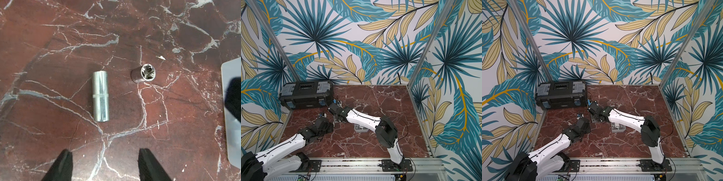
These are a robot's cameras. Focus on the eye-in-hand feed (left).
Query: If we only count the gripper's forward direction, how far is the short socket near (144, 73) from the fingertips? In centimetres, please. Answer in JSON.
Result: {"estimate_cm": 8.2}
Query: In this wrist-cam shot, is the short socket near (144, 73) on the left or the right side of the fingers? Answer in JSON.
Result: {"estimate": "right"}
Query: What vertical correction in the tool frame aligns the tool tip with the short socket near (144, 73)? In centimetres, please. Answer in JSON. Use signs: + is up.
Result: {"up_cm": 0.9}
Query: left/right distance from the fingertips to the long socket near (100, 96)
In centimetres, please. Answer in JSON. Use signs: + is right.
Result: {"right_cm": -0.4}
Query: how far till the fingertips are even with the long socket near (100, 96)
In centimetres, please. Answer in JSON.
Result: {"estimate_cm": 6.4}
